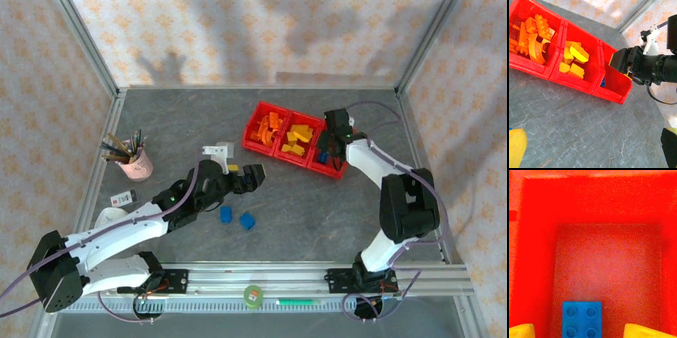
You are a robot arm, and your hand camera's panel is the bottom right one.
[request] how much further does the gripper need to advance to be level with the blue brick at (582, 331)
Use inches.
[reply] ~1.5in
